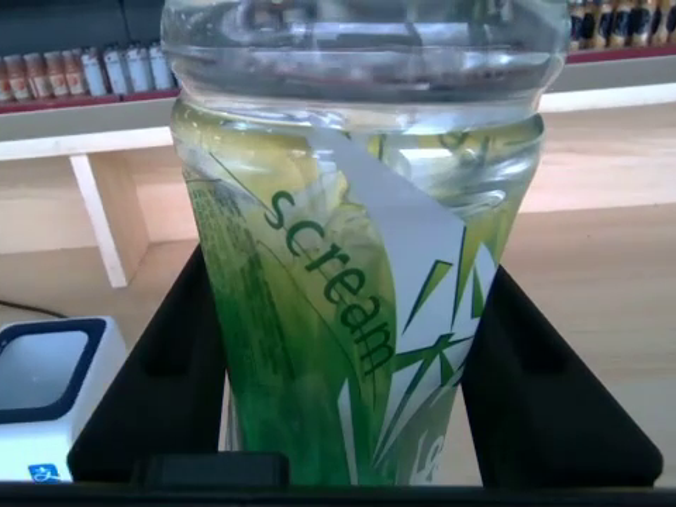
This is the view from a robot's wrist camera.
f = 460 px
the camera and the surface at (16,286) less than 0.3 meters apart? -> no
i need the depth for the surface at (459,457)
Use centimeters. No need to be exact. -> 29 centimeters
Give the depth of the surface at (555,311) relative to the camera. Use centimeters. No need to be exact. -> 39 centimeters
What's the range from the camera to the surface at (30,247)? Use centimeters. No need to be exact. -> 54 centimeters
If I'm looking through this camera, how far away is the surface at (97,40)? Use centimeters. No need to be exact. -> 173 centimeters
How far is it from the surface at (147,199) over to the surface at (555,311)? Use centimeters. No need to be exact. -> 45 centimeters
